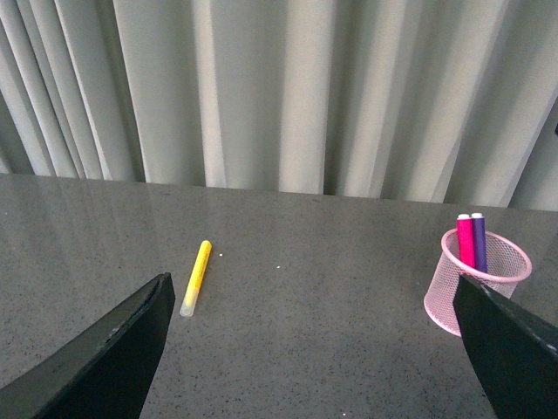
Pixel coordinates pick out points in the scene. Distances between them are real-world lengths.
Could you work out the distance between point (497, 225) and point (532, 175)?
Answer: 5.4 inches
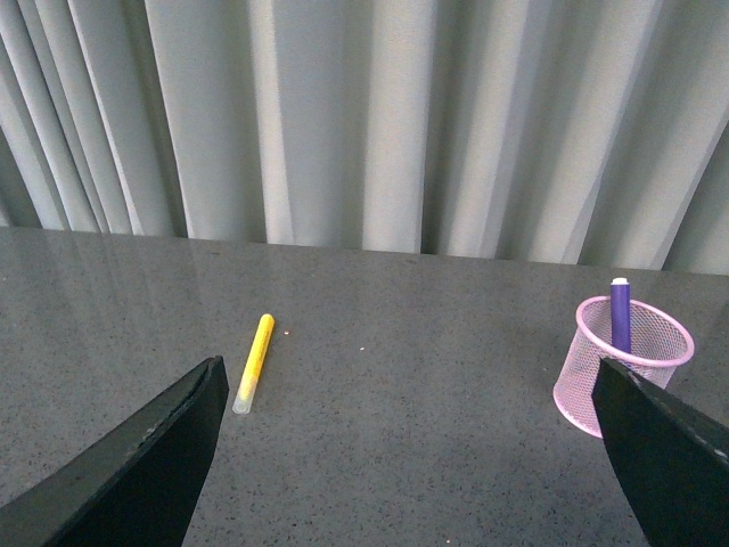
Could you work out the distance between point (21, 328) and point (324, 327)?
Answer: 13.1 inches
